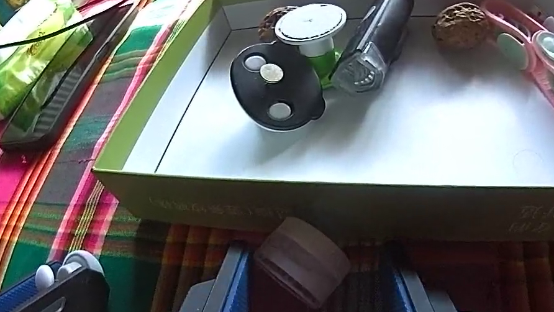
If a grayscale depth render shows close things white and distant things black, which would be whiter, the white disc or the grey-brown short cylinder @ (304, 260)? the grey-brown short cylinder
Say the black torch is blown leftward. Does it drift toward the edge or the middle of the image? the middle
